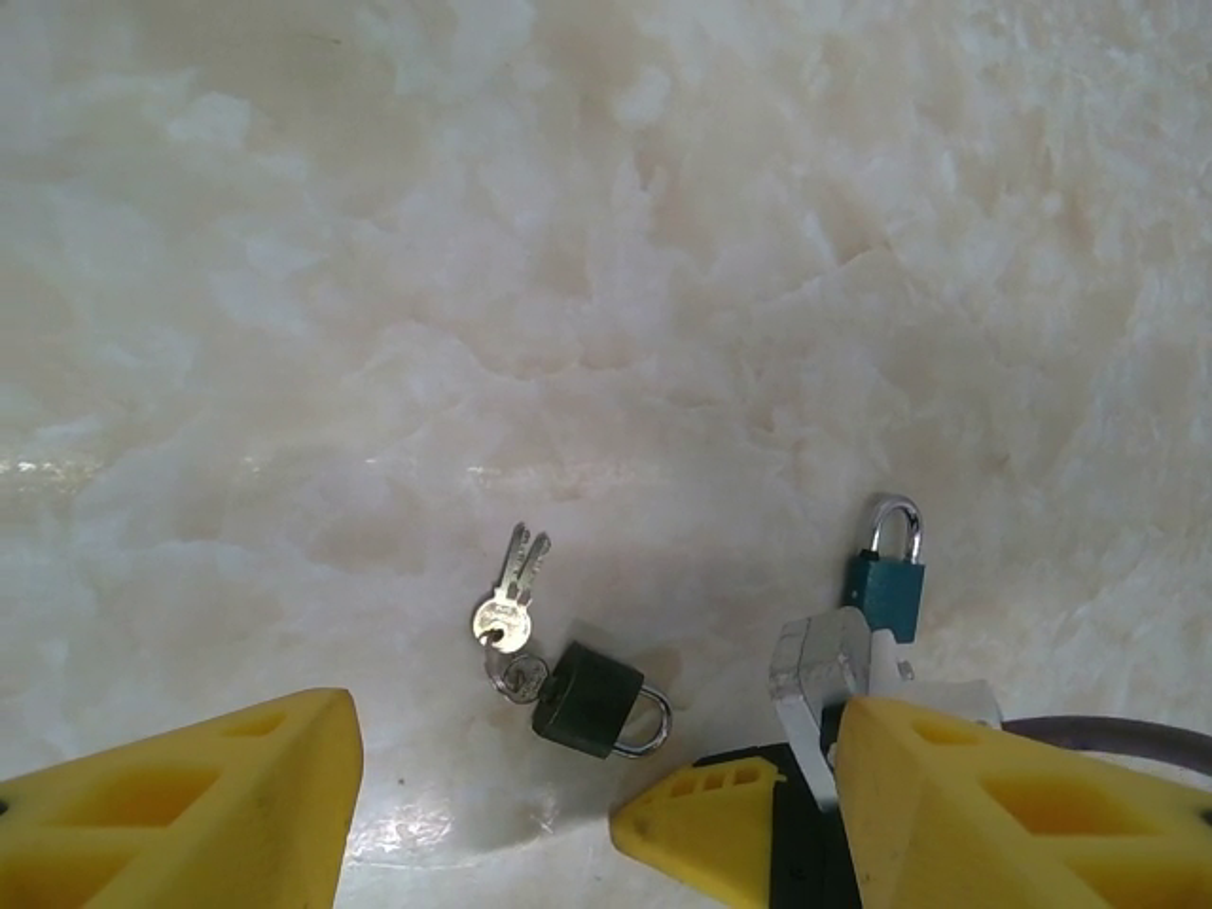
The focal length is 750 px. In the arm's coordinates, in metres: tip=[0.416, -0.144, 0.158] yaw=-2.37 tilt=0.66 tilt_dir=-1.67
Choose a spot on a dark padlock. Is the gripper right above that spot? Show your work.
Dark padlock: pixel (591, 690)
Where the gripper would land: (348, 556)
Offset right in the image ≈ 0.073 m
Offset up in the image ≈ -0.048 m
Image right, in the arm's axes = (cos(yaw), sin(yaw)) = (cos(-2.37), sin(-2.37)) = (-0.717, -0.697)
Image up, in the arm's axes = (-sin(yaw), cos(yaw)) = (0.697, -0.717)
Move = offset right × image right + offset up × image up = 0.073 × (-0.717, -0.697) + (-0.048) × (0.697, -0.717) = (-0.086, -0.016) m
Target = tip + move = (0.416, -0.144) + (-0.086, -0.016) = (0.330, -0.160) m
Length of the move = √((-0.086)² + (-0.016)²) = 0.087 m
Lined up (within 0.02 m)? 0.087 ≥ 0.02, so no
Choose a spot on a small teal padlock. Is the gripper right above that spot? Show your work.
Small teal padlock: pixel (881, 586)
Where the gripper would land: (348, 556)
Offset right in the image ≈ 0.210 m
Offset up in the image ≈ -0.028 m
Image right, in the arm's axes = (cos(yaw), sin(yaw)) = (cos(-2.37), sin(-2.37)) = (-0.717, -0.697)
Image up, in the arm's axes = (-sin(yaw), cos(yaw)) = (0.697, -0.717)
Move = offset right × image right + offset up × image up = 0.210 × (-0.717, -0.697) + (-0.028) × (0.697, -0.717) = (-0.170, -0.126) m
Target = tip + move = (0.416, -0.144) + (-0.170, -0.126) = (0.246, -0.270) m
Length of the move = √((-0.170)² + (-0.126)²) = 0.212 m
Lined up (within 0.02 m)? 0.212 ≥ 0.02, so no
